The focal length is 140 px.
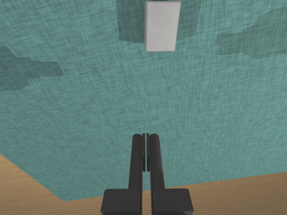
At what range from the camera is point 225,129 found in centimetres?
31.3

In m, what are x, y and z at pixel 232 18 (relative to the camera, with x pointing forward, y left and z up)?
(0.189, -0.120, 0.120)

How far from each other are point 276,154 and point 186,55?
38.9 cm

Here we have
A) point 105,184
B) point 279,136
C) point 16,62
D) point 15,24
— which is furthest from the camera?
point 105,184

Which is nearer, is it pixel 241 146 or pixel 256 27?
pixel 256 27

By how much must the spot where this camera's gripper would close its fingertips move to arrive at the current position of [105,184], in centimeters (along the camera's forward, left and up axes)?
(33.0, 12.1, -21.7)

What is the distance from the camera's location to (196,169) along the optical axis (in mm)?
406

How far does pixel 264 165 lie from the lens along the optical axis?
0.41m

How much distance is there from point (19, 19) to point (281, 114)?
1.572 ft

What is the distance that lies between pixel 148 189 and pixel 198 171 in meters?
0.18

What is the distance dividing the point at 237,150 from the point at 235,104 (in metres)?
0.16

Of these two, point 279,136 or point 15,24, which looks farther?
point 279,136

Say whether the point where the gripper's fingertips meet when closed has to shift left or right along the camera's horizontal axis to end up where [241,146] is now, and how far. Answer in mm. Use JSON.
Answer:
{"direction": "right", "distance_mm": 242}

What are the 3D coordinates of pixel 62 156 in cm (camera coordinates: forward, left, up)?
(35.2, 20.3, -12.3)

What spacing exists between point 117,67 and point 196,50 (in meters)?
0.12

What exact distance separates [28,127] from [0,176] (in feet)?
8.24

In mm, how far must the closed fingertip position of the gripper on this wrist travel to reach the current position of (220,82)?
200

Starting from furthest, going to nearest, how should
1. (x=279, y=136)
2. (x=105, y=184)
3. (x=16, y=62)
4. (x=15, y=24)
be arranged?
1. (x=105, y=184)
2. (x=279, y=136)
3. (x=16, y=62)
4. (x=15, y=24)

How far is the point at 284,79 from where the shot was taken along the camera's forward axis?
0.805 feet

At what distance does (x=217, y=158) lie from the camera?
0.38 m

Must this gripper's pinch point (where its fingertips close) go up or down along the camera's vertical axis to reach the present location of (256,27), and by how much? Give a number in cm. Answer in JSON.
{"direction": "up", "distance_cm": 13.9}

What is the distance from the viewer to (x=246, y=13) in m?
0.19

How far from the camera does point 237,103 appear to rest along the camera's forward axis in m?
0.27

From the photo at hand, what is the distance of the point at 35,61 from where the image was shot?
21.4cm

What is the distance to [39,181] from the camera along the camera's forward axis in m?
0.42

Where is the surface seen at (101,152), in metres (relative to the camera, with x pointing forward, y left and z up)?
(0.349, 0.104, -0.113)
